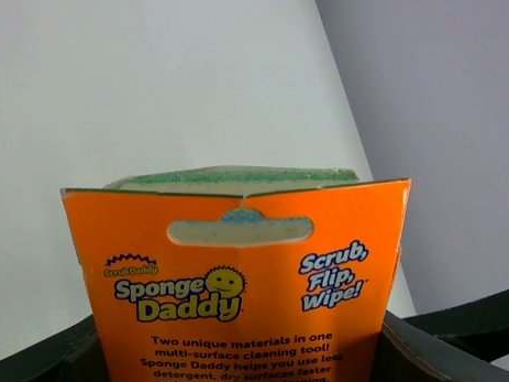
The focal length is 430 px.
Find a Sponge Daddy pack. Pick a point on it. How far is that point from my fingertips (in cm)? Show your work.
Where the fingertips would meet: at (242, 301), depth: about 14.9 cm
Sponge Daddy pack: at (240, 283), depth: about 9.1 cm
Ahead = object depth - fingertip depth = 9.1 - 14.9 = -5.8 cm
Right of the fingertips: about -0.1 cm
Down from the fingertips: about -1.1 cm
Distance = sqrt(ahead^2 + right^2 + down^2) = sqrt((-5.8)^2 + (-0.1)^2 + (-1.1)^2) = 5.9 cm
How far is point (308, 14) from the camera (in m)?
0.696
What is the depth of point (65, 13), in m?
0.394
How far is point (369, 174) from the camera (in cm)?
69.6
